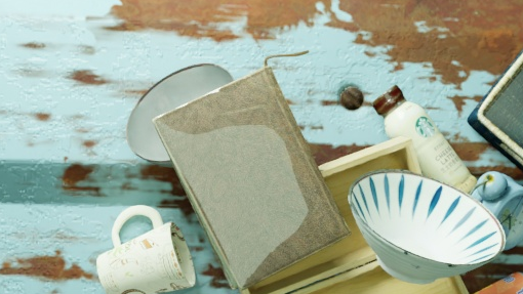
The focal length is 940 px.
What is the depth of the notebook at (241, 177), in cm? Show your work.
Edges: (210, 92), (294, 263)
True size: about 21.1 cm
Size in the image = sqrt((294 - 210)^2 + (263 - 92)^2) = 191 px
Depth = focal length * true size / size in the image = 940 * 21.1 / 191 = 103.8 cm
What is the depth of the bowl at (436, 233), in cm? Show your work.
Edges: (357, 226), (502, 226)
True size: about 15.9 cm
Size in the image = 502 - 357 = 145 px
Depth = focal length * true size / size in the image = 940 * 15.9 / 145 = 103.1 cm
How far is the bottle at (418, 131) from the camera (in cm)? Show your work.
Edges: (380, 95), (469, 193)
True size: about 16.3 cm
Size in the image = sqrt((469 - 380)^2 + (193 - 95)^2) = 132 px
Depth = focal length * true size / size in the image = 940 * 16.3 / 132 = 116.1 cm
